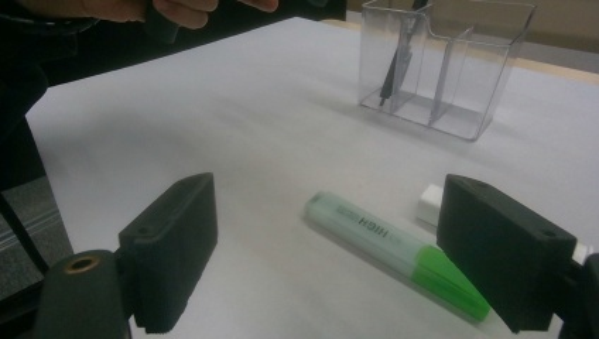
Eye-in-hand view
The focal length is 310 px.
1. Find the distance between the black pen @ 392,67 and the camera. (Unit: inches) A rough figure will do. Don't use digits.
eleven inches
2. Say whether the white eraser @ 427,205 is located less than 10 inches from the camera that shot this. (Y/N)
Y
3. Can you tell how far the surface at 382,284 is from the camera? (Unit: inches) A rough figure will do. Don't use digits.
seven inches
